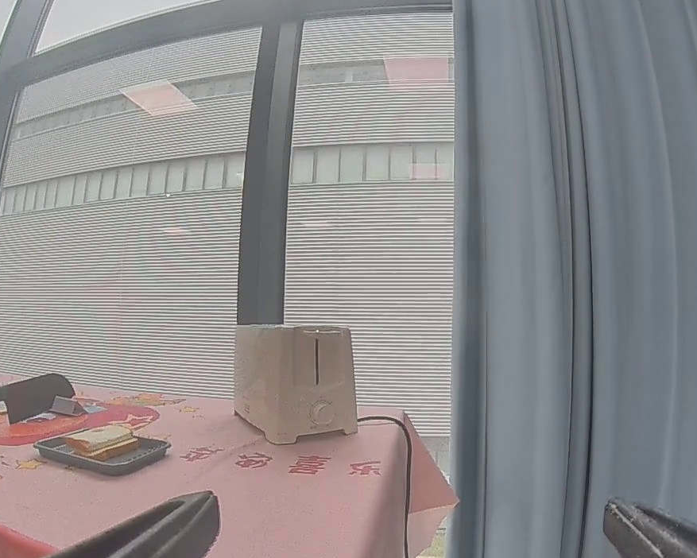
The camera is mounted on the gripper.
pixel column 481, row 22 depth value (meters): 0.94
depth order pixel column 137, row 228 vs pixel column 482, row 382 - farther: pixel column 137, row 228
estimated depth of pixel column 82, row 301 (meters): 1.41
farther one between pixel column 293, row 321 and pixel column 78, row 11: pixel column 78, row 11
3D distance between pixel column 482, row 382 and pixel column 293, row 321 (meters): 0.56
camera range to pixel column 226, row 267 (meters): 1.27
